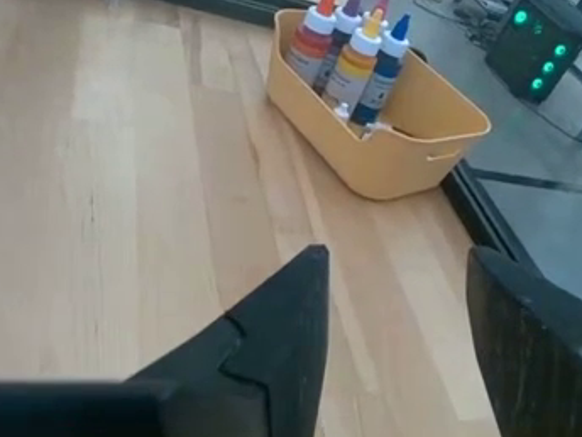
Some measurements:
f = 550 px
### After a 8.5in push forward along its pointing axis, is the end effector still shy of the blue-capped bottle at (395, 38)? (Y/N)
Y

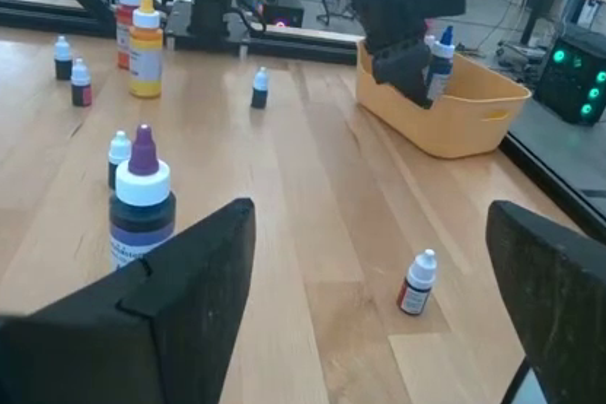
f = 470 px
### After a 10in push forward along its pointing axis, is the end effector still shy of the purple-capped bottle at (142, 210)? (Y/N)
N

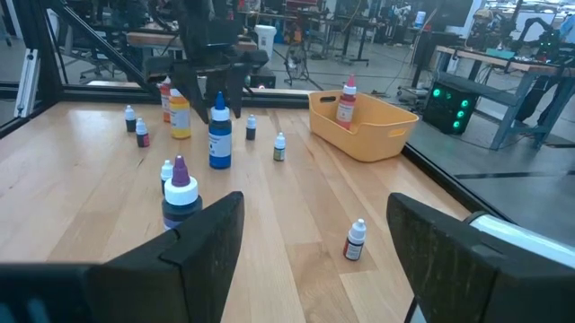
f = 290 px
### After a 30in push forward along its pointing axis, is the end effector still shy of the blue bottle at (220, 124)? (Y/N)
N

